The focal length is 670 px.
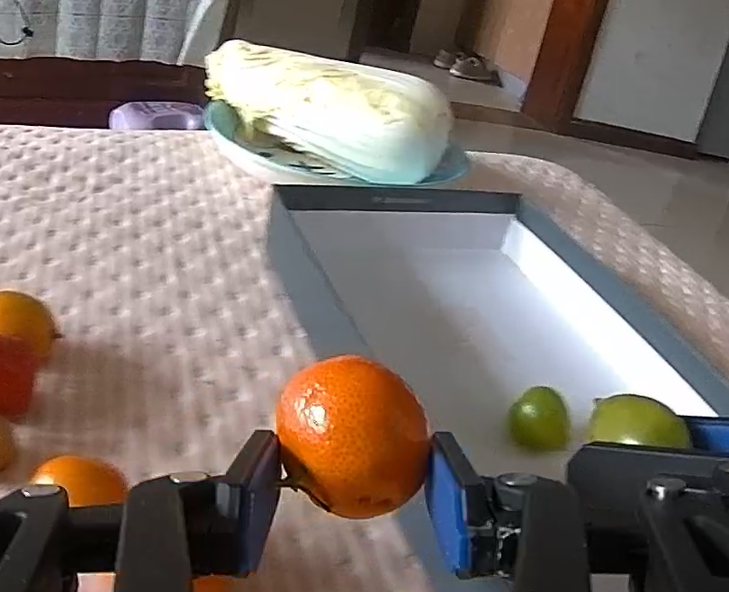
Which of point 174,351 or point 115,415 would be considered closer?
point 115,415

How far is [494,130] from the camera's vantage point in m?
2.584

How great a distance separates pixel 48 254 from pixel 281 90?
0.722ft

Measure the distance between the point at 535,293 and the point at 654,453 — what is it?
0.277 metres

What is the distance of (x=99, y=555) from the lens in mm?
89

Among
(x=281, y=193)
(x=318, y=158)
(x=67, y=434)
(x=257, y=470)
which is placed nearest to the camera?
(x=257, y=470)

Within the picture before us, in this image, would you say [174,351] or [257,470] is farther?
[174,351]

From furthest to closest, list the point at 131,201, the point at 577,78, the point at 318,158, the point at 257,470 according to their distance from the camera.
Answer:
the point at 577,78, the point at 318,158, the point at 131,201, the point at 257,470

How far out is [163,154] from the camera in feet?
1.546

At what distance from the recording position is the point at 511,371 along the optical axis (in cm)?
33.6

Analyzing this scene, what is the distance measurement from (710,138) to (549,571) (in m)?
3.537

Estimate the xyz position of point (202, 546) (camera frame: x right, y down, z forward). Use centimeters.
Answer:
(-2.6, 4.1, 10.2)

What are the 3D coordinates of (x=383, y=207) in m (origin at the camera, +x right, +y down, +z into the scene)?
(0.012, -0.054, 0.404)

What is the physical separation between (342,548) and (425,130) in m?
0.318

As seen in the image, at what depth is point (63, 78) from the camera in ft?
5.092

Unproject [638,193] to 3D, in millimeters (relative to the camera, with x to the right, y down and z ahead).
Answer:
(1029, -382, 2361)

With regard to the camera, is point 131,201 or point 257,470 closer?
point 257,470

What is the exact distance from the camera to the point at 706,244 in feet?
6.946

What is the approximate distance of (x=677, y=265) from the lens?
0.508 meters

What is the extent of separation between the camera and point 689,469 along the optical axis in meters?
0.132

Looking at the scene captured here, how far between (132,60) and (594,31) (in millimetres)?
1808

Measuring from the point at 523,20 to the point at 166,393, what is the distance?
10.454ft

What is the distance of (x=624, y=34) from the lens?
2.503 metres
